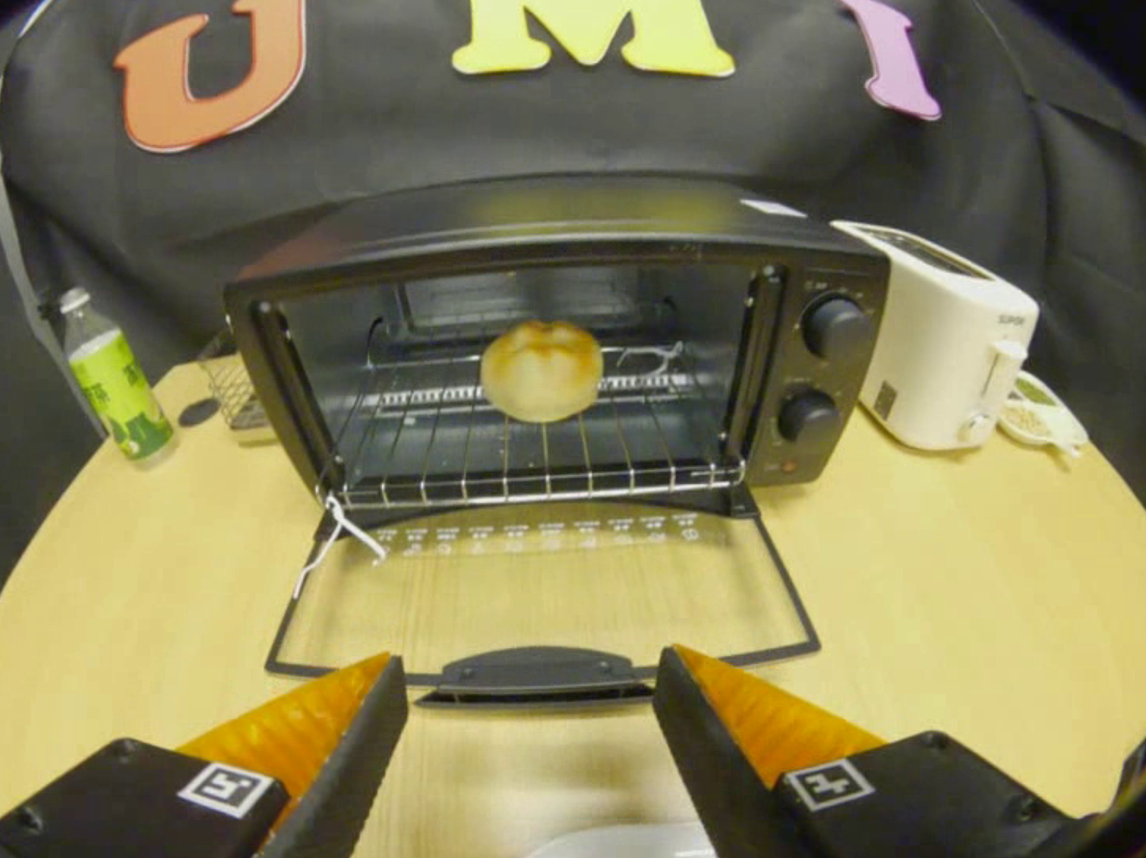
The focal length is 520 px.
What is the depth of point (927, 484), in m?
0.318
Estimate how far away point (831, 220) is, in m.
0.527
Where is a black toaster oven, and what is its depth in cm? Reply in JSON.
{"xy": [723, 294], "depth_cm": 26.0}
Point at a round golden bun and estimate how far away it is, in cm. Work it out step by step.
Location: (540, 361)
Edge pixels: (482, 371), (600, 371)
Size in the image = 600 - 482 = 118 px
Real size ≈ 6.3 cm
Depth = focal length * real size / size in the image = 520 * 6.3 / 118 = 27.8 cm
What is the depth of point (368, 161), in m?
0.462
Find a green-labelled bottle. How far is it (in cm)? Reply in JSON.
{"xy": [112, 380], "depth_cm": 33.6}
